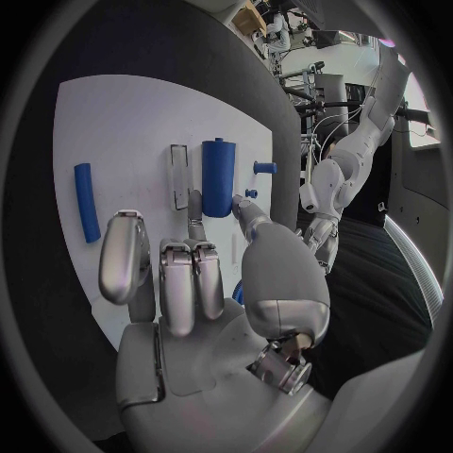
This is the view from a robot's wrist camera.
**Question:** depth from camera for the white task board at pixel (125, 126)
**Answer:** Estimated at 85 mm.

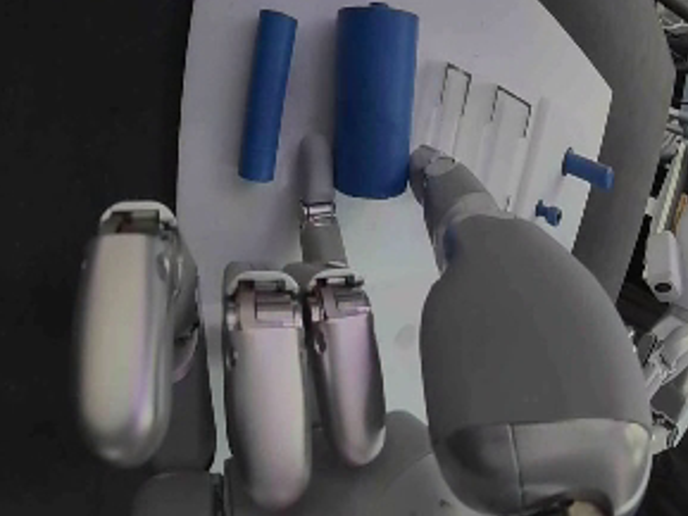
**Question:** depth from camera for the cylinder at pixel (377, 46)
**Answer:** Estimated at 113 mm.

